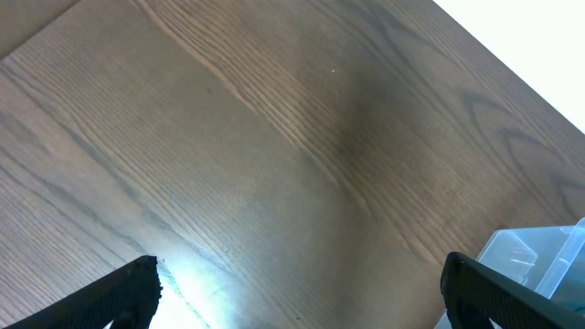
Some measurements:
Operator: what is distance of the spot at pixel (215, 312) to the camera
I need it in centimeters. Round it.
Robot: Looks like 38 centimeters.
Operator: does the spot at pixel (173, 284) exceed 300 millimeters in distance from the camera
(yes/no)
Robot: Yes
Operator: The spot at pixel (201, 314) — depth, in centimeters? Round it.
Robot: Estimated at 37 centimeters.
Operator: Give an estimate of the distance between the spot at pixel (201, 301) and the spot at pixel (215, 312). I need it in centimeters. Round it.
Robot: Roughly 2 centimeters.
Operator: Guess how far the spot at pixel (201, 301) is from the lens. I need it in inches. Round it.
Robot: The depth is 15 inches.
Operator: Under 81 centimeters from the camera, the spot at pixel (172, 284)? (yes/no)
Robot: Yes
